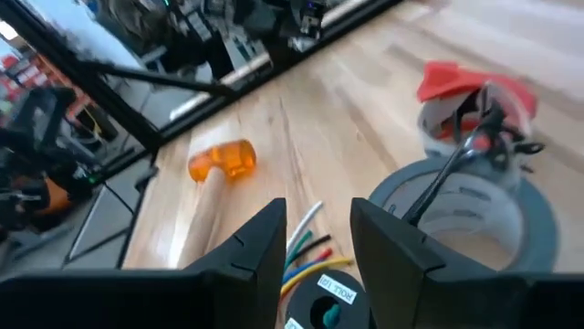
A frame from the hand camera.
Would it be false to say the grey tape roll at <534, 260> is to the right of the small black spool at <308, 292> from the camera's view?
no
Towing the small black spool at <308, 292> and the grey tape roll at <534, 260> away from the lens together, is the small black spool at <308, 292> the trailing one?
no
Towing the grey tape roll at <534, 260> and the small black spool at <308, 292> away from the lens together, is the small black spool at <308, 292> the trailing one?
no
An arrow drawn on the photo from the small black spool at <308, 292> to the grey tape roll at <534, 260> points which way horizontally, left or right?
right
